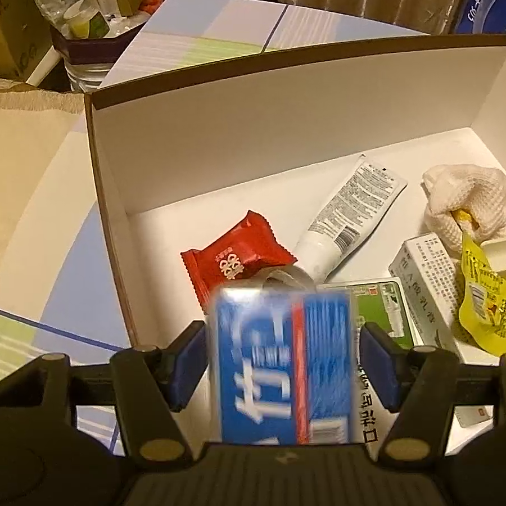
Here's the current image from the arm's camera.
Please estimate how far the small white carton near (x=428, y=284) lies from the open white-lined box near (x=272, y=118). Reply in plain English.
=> Taking depth into account, the small white carton and the open white-lined box are 5.8 inches apart.
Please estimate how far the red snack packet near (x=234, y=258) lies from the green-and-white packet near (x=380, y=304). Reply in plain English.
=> Taking depth into account, the red snack packet near (x=234, y=258) and the green-and-white packet near (x=380, y=304) are 3.6 inches apart.
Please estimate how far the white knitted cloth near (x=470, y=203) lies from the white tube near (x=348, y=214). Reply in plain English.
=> Taking depth into account, the white knitted cloth and the white tube are 3.5 inches apart.
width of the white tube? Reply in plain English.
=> The white tube measures 1.5 inches across.
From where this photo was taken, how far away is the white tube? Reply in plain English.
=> The camera is separated from the white tube by 11.8 inches.
